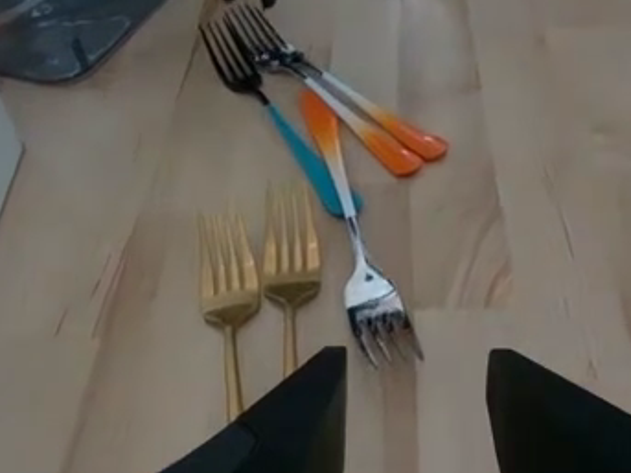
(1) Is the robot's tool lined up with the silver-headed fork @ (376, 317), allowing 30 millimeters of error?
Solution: no
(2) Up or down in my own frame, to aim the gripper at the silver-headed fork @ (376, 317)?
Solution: down
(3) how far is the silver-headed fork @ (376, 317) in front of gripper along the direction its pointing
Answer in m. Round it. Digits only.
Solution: 0.15
